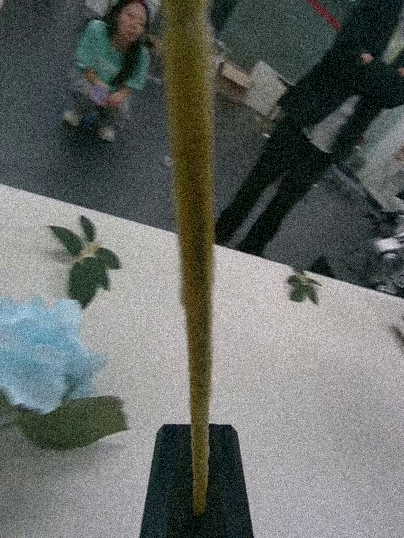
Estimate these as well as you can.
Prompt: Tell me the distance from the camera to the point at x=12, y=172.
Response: 1.61 metres

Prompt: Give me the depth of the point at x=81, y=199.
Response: 1.76 metres

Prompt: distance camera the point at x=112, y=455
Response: 0.33 metres

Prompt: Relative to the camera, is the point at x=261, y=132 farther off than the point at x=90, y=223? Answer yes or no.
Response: yes

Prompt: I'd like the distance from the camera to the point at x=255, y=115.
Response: 5.62 metres

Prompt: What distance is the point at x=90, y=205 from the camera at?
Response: 1.76 metres

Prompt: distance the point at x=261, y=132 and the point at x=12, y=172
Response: 4.29 metres

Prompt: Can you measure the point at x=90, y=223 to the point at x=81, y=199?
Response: 1.38 metres

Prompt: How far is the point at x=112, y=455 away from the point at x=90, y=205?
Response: 1.61 metres

